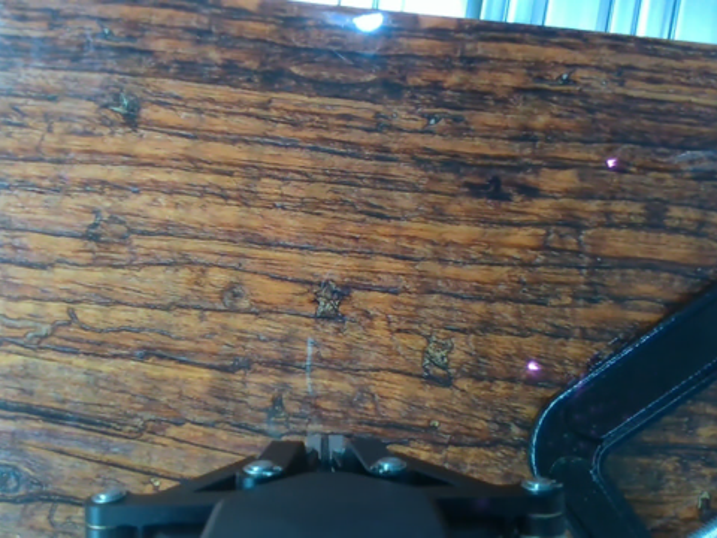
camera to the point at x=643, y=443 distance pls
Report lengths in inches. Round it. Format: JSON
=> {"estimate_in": 17}
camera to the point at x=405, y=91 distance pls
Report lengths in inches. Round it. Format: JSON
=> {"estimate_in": 16}
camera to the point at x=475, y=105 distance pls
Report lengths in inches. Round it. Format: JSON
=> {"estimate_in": 17}
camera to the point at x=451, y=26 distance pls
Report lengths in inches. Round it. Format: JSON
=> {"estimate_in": 16}
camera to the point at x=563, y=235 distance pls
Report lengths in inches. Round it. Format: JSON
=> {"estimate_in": 17}
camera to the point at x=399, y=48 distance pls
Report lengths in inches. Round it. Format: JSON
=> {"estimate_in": 16}
